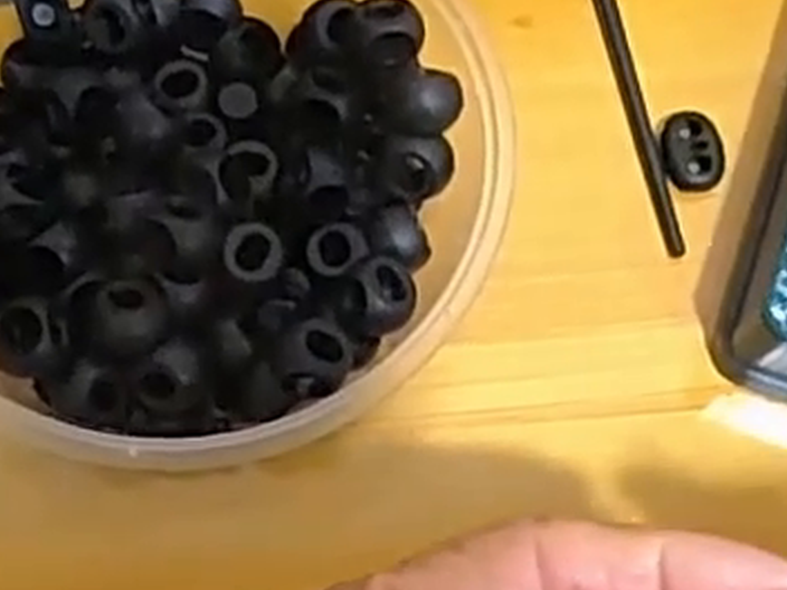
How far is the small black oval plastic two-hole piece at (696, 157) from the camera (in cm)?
32.9
